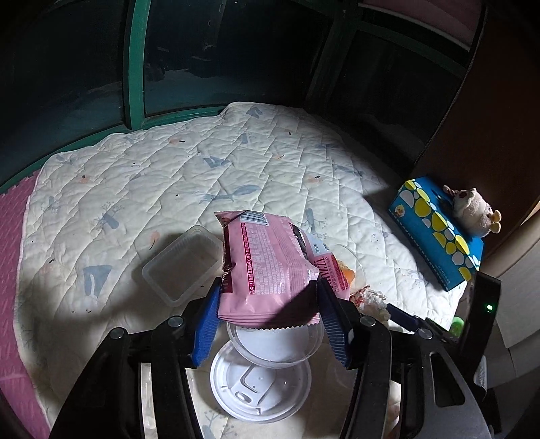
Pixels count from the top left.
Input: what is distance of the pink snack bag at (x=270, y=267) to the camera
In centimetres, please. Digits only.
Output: 11.8
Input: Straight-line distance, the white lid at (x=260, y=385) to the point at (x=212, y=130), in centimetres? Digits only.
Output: 48.5
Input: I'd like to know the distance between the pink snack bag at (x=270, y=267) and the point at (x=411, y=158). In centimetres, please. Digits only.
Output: 63.2
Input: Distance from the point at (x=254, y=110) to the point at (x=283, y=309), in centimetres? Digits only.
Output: 56.1
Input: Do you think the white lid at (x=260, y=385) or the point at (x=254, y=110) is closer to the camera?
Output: white lid at (x=260, y=385)
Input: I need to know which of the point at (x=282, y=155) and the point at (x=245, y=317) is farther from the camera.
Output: point at (x=282, y=155)
